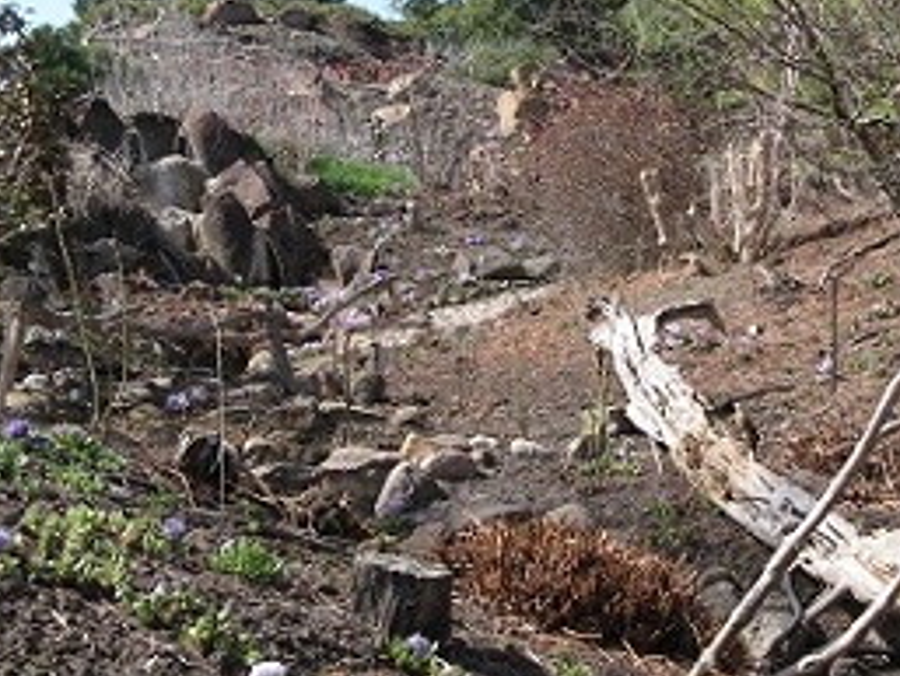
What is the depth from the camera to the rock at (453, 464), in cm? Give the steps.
Opposite edges: (418, 463), (480, 469)
Physical size across the line of sight ≈ 27.5 cm
Size in the image = sqrt((480 - 418)^2 + (469 - 463)^2) = 62 px
Focal length ≈ 2020 px
Depth = focal length * physical size / size in the image = 2020 * 27.5 / 62 = 896.0 cm
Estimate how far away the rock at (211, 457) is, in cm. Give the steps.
Opposite edges: (175, 460), (238, 460)
Physical size across the line of sight ≈ 21.3 cm
Size in the image = 238 - 175 = 63 px
Depth = focal length * physical size / size in the image = 2020 * 21.3 / 63 = 683.0 cm
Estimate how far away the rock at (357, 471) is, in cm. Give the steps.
Opposite edges: (320, 461), (379, 491)
Physical size across the line of sight ≈ 26.3 cm
Size in the image = sqrt((379 - 320)^2 + (491 - 461)^2) = 66 px
Depth = focal length * physical size / size in the image = 2020 * 26.3 / 66 = 804.9 cm
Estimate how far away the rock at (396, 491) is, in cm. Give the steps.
Opposite edges: (408, 460), (381, 522)
Physical size across the line of sight ≈ 26.5 cm
Size in the image = sqrt((408 - 381)^2 + (522 - 460)^2) = 68 px
Depth = focal length * physical size / size in the image = 2020 * 26.5 / 68 = 787.2 cm
